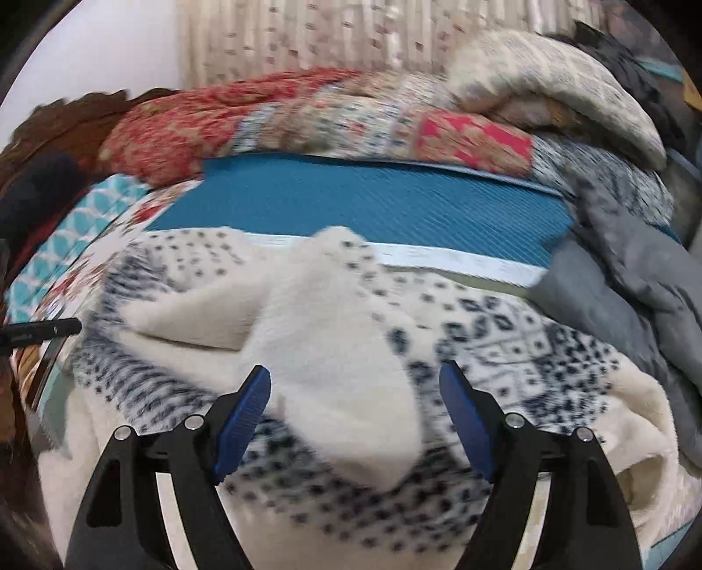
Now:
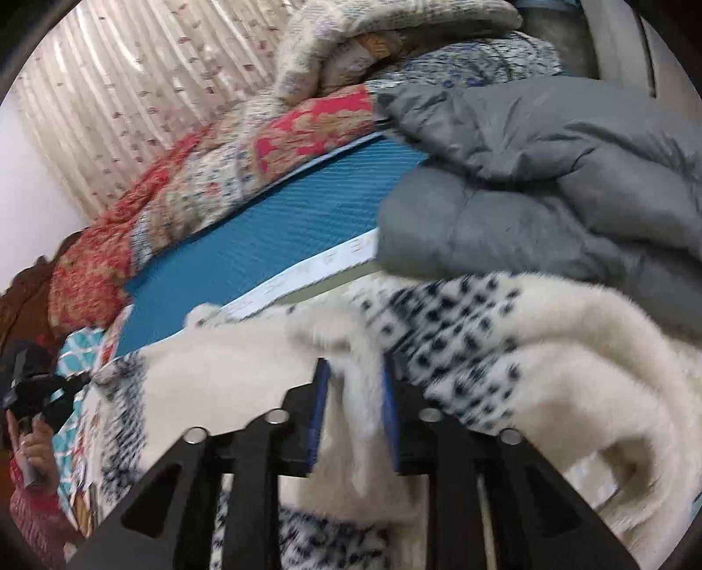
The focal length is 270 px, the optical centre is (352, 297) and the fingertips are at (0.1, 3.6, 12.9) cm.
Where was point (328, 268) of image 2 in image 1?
[479, 270]
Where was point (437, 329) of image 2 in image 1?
[569, 360]
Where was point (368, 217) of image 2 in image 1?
[511, 248]
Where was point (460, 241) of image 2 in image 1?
[595, 314]
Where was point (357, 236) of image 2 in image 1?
[505, 260]
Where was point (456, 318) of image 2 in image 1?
[582, 359]
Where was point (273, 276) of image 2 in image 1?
[416, 244]
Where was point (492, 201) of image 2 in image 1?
[617, 300]
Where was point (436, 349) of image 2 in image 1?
[569, 372]
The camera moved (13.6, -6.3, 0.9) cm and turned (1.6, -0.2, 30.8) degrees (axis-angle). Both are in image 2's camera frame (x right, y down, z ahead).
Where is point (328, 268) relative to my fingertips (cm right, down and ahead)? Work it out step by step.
Match in image 1: (479, 270)
Lens distortion: small
Without the rotation = (479, 270) rotated by (-1.6, 0.2, -30.8) degrees = (450, 216)
Disparity in x = 450 - 328 = 122 px
Pixels from centre = 450 - 352 = 98 px
Depth = (focal length * move right - pixels from centre * move ahead) / disparity = (270 * 13.6 - 98 * 0.9) / 122 = (3672 - 88.2) / 122 = 3583.8 / 122 = 29.4 cm
Right of the camera = (x - centre x) * depth / focal length = (328 - 352) * 29.4 / 270 = -2.6 cm
Down from the camera = (y - centre y) * depth / focal length = (268 - 297) * 29.4 / 270 = -3.2 cm
Offset = (right, down, depth) - fingertips = (-2.6, -3.2, 29.4) - (0.1, 3.6, 12.9) = (-2.7, -6.8, 16.5) cm
Is that point where the fingertips would close? no
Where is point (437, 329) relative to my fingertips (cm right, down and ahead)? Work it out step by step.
Match in image 1: (569, 360)
Lens distortion: too large to triangulate
Estimated depth ≈ 15.8 cm
Right of the camera = (x - centre x) * depth / focal length = (437 - 352) * 15.8 / 270 = 5.0 cm
Down from the camera = (y - centre y) * depth / focal length = (329 - 297) * 15.8 / 270 = 1.9 cm
Offset = (right, down, depth) - fingertips = (5.0, 1.9, 15.8) - (0.1, 3.6, 12.9) = (4.9, -1.7, 2.9) cm
Is that point where the fingertips would close? no
